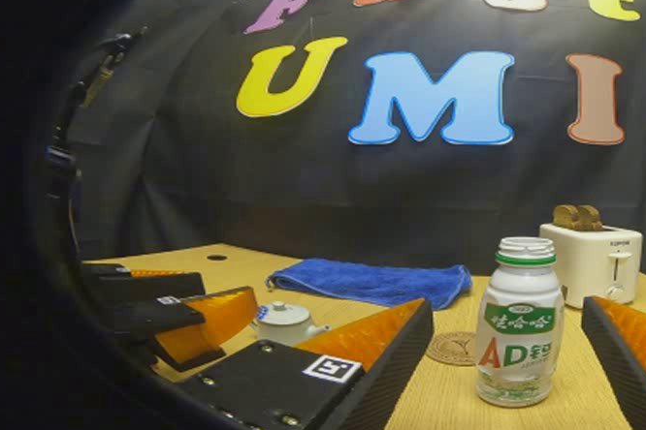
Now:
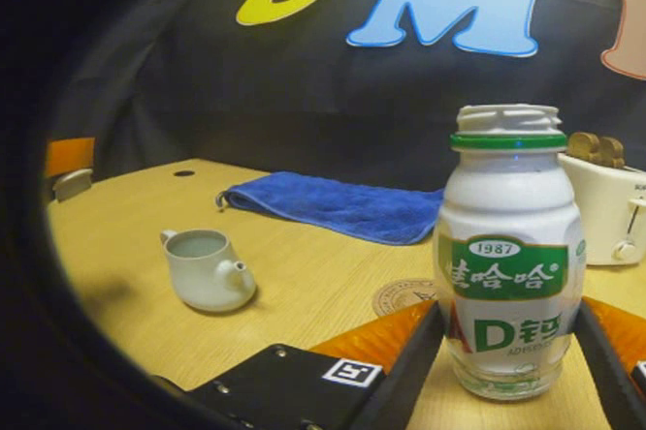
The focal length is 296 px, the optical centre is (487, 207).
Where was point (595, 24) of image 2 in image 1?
[557, 100]
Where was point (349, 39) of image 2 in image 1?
[350, 136]
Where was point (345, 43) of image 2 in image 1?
[347, 140]
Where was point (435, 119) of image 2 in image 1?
[437, 205]
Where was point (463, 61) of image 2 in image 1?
[452, 153]
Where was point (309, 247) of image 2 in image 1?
[356, 319]
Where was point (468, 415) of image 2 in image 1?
[503, 415]
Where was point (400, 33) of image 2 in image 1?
[394, 130]
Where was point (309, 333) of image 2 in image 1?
hidden
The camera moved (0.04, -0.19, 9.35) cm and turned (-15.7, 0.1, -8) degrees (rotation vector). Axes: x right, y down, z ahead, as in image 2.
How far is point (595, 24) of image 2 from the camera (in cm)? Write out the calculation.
In image 1: (557, 100)
Lens distortion: too large to triangulate
Depth ~ 42.9 cm
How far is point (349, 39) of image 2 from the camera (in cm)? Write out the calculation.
In image 1: (350, 136)
Lens distortion: too large to triangulate
Depth ~ 42.5 cm
